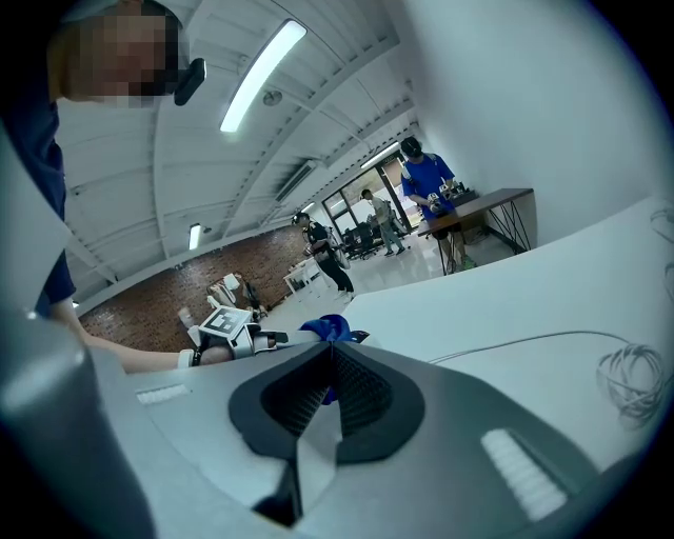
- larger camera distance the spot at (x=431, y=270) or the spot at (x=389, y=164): the spot at (x=389, y=164)
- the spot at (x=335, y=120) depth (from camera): 2.14m
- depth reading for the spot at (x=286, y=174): 3.25m
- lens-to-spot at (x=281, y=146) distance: 2.04m
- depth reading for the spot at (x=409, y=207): 4.22m
